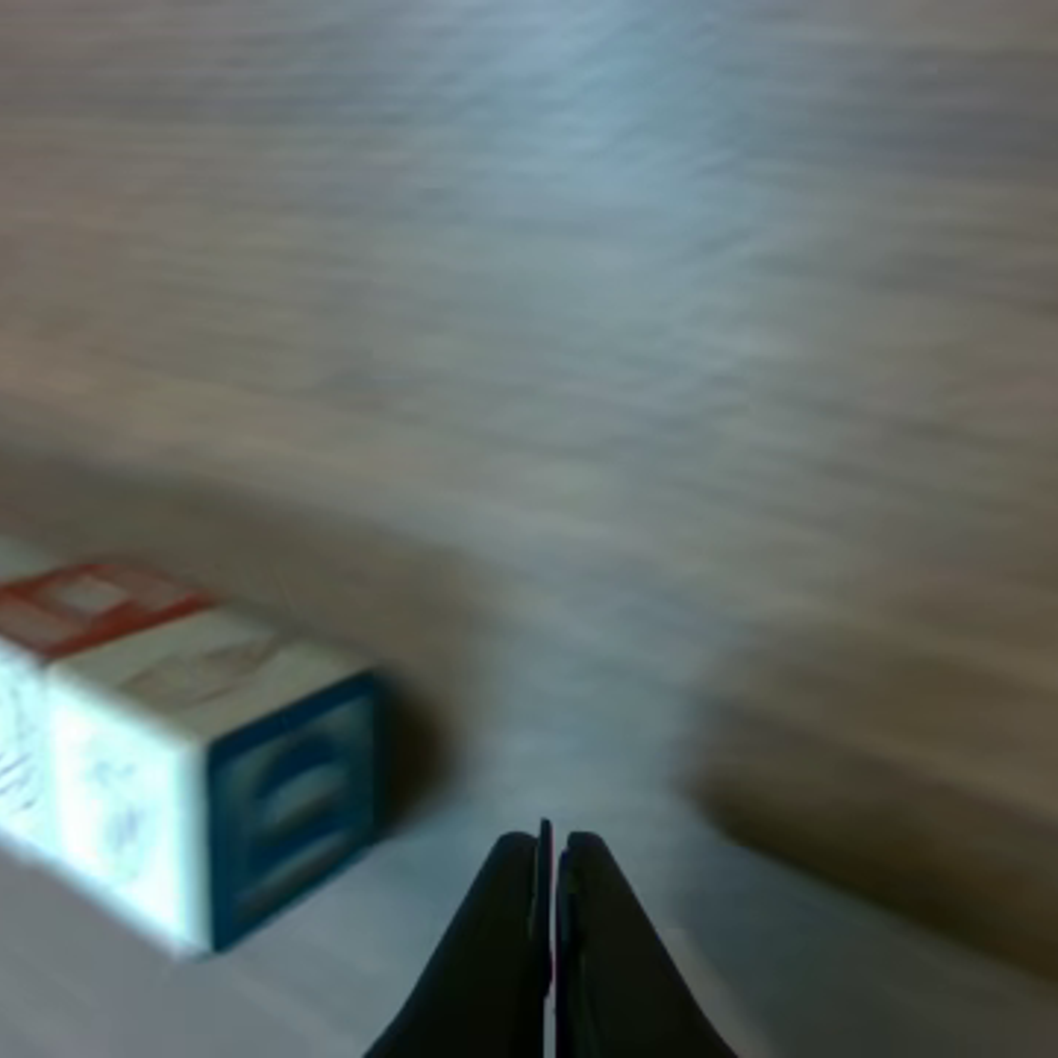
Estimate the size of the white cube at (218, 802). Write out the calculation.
Actual span ≈ 4.5 cm
Edge pixels: (209, 609), (225, 944)
Span in the image = √((225 - 209)² + (944 - 609)²) = 335 px
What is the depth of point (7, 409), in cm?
16.3
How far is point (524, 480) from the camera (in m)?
0.11
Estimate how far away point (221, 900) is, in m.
0.11
